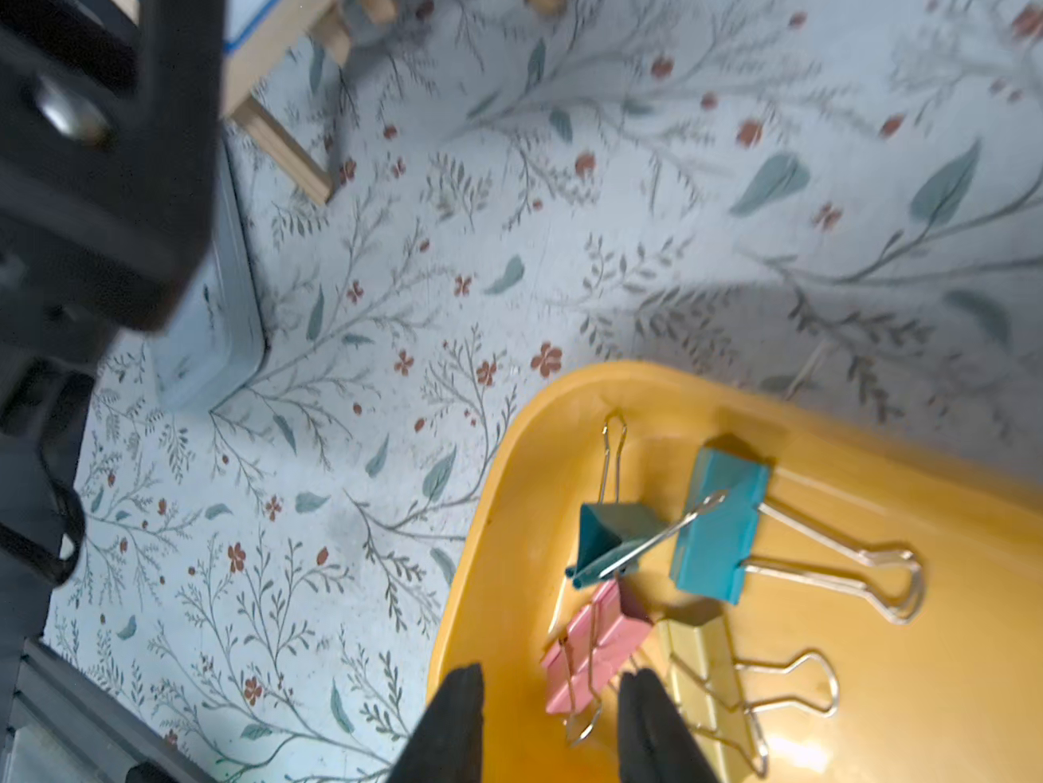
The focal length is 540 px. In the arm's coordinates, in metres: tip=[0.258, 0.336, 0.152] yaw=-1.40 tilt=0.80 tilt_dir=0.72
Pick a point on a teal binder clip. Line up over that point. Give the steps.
Teal binder clip: pixel (714, 561)
Spot straight below the gripper: (711, 596)
Offset right in the picture ≈ 0.002 m
Offset up in the picture ≈ 0.012 m
Picture right, in the arm's axes = (cos(yaw), sin(yaw)) = (cos(-1.40), sin(-1.40)) = (0.170, -0.985)
Picture up, in the arm's axes = (-sin(yaw), cos(yaw)) = (0.985, 0.170)
Move = offset right × picture right + offset up × picture up = 0.002 × (0.170, -0.985) + 0.012 × (0.985, 0.170) = (0.012, 0.000) m
New position = tip + move = (0.258, 0.336) + (0.012, 0.000) = (0.270, 0.336) m
Distance to move = √(0.012² + 0.000²) = 0.012 m
Lined up to begin with (within 0.02 m)? 0.012 < 0.02, so yes
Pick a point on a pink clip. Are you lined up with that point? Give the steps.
Pink clip: pixel (591, 651)
Spot straight below the gripper: (711, 596)
Offset right in the picture ≈ -0.046 m
Offset up in the picture ≈ -0.021 m
Picture right, in the arm's axes = (cos(yaw), sin(yaw)) = (cos(-1.40), sin(-1.40)) = (0.170, -0.985)
Picture up, in the arm's axes = (-sin(yaw), cos(yaw)) = (0.985, 0.170)
Move = offset right × picture right + offset up × picture up = -0.046 × (0.170, -0.985) + (-0.021) × (0.985, 0.170) = (-0.029, 0.042) m
New position = tip + move = (0.258, 0.336) + (-0.029, 0.042) = (0.229, 0.378) m
Distance to move = √((-0.029)² + 0.042²) = 0.051 m
Lined up (within 0.02 m)? 0.051 ≥ 0.02, so no
